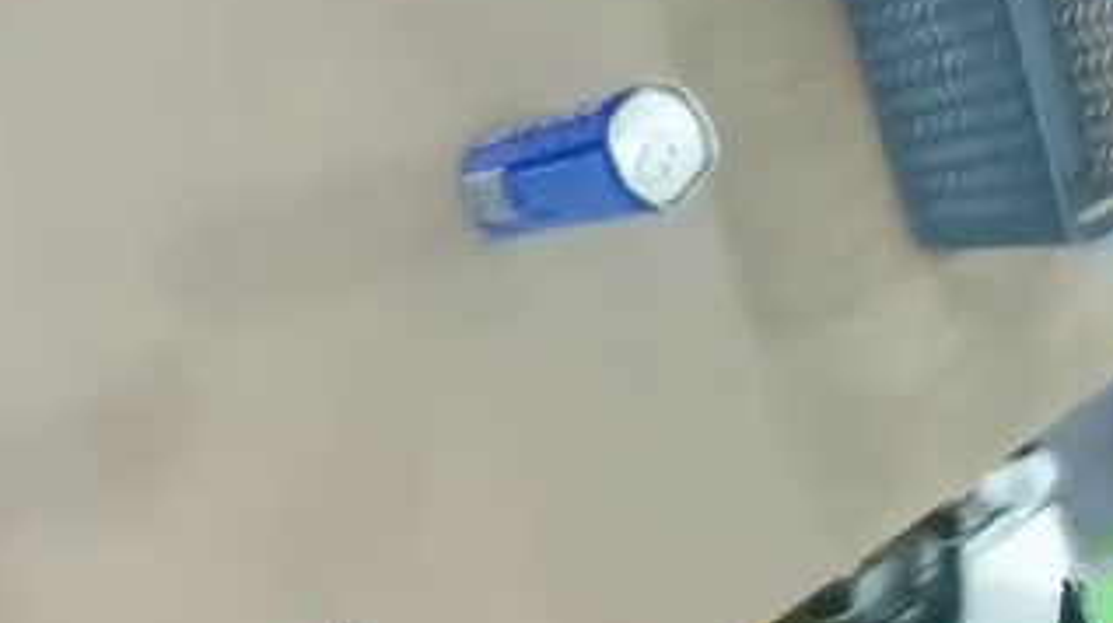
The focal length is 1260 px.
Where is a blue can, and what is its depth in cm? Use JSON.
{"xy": [631, 155], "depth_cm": 49.9}
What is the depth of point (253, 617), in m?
0.519
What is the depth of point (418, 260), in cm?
57.7
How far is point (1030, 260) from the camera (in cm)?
85.3
